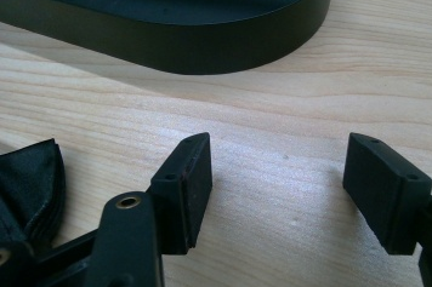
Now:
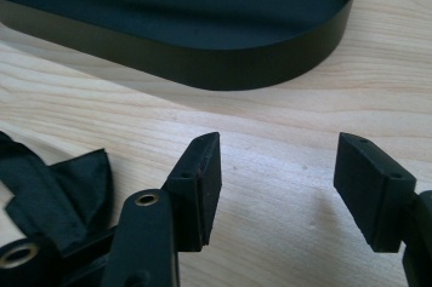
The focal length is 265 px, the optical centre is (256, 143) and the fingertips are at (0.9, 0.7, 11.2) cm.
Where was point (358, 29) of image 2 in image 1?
[341, 10]
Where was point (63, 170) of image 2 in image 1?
[2, 165]
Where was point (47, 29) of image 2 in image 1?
out of view
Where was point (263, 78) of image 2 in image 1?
[242, 59]
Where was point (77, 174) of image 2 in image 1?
[18, 170]
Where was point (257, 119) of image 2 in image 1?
[234, 105]
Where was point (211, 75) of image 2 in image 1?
[181, 56]
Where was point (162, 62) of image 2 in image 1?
[124, 42]
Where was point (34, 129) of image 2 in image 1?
out of view
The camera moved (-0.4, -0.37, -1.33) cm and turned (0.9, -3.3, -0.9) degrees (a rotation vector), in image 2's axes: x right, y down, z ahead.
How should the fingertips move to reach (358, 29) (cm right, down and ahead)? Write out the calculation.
In image 1: (341, 10)
Lens distortion: small
Corrected for the turn = (341, 10) rotated by (-0.9, 3.3, 0.9) degrees = (360, 14)
Shift in y = 14 - 29 = -15 px
Pixels from centre = 14 - 143 = -129 px
Depth = (focal length * move down - pixels from centre * move ahead) / shift = (265 * (-0.37) - (-129) * (-1.33)) / (-15) = (-98.05 - 171.57) / (-15) = -269.62 / (-15) = 18.0 cm
Right of the camera ≈ 7.0 cm
Down from the camera ≈ -7.9 cm
Offset = (right, down, depth) - fingertips = (7.0, -7.9, 18.0) - (0.9, 0.7, 11.2) = (6.1, -8.6, 6.8) cm
Is that point where the fingertips would close? no
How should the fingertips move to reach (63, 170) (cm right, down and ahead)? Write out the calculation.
In image 1: (2, 165)
Lens distortion: small
Corrected for the turn = (2, 165) rotated by (-0.9, 3.3, 0.9) degrees = (29, 164)
Shift in x = 29 - 63 = -34 px
Pixels from centre = 29 - 256 = -227 px
Depth = (focal length * move right - pixels from centre * move ahead) / shift = (265 * (-0.4) - (-227) * (-1.33)) / (-34) = (-106 - 301.91) / (-34) = -407.91 / (-34) = 12.0 cm
Right of the camera ≈ -8.9 cm
Down from the camera ≈ 1.2 cm
Offset = (right, down, depth) - fingertips = (-8.9, 1.2, 12.0) - (0.9, 0.7, 11.2) = (-9.8, 0.5, 0.8) cm
Is that point where the fingertips would close? no
